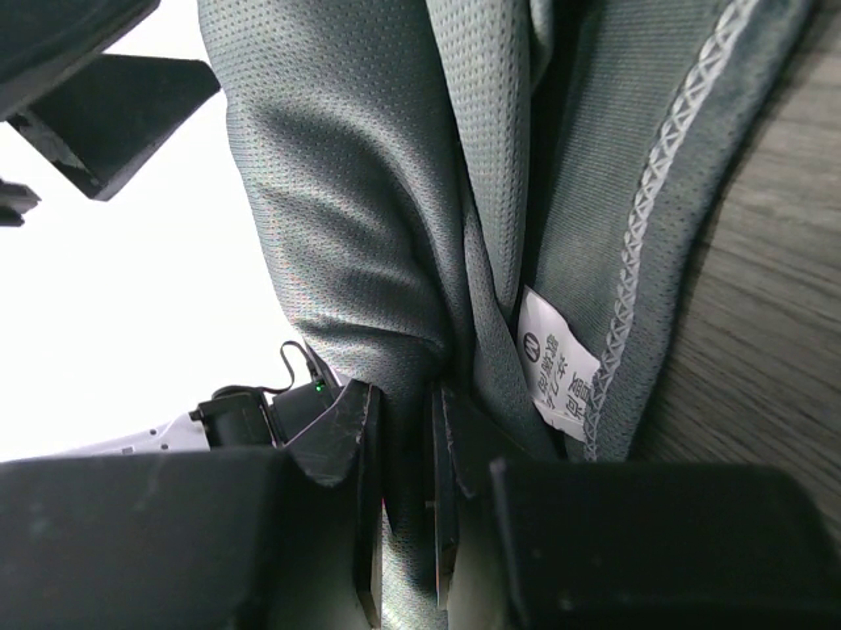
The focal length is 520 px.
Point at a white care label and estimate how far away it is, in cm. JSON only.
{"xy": [559, 366], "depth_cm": 10.6}
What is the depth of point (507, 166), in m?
0.094
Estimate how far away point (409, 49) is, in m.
0.094
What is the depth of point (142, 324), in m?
0.752
